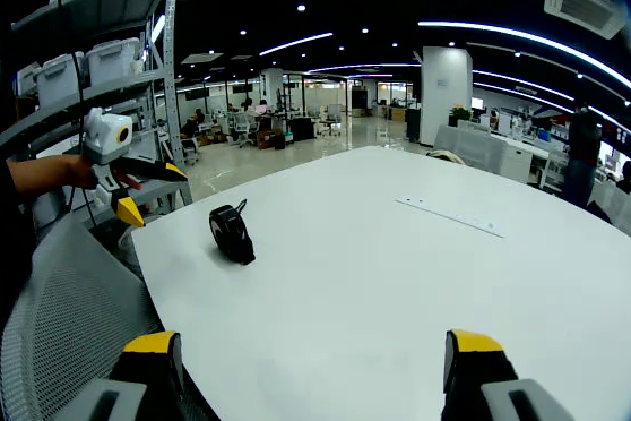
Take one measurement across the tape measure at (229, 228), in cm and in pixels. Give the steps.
True size ≈ 9.8 cm
Edge pixels: (226, 205), (235, 261)
Size in the image = sqrt((235 - 226)^2 + (261 - 205)^2) = 57 px
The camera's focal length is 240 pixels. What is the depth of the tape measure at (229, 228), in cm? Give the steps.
Depth = focal length * true size / size in the image = 240 * 9.8 / 57 = 41.3 cm
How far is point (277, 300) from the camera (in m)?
0.32
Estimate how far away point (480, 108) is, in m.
4.62
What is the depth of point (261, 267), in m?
0.39
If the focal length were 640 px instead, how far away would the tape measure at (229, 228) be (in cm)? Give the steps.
Depth = focal length * true size / size in the image = 640 * 9.8 / 57 = 110.0 cm
